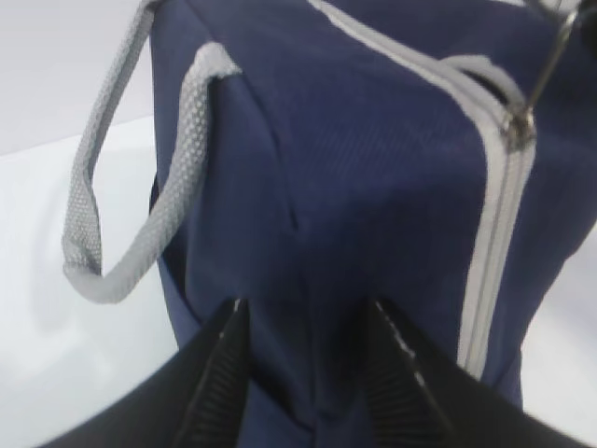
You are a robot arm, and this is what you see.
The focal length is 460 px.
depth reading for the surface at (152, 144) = 493 mm
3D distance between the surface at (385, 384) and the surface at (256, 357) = 58 mm
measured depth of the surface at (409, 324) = 100 mm
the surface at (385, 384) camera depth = 95 mm
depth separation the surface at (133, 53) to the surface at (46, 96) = 245 mm
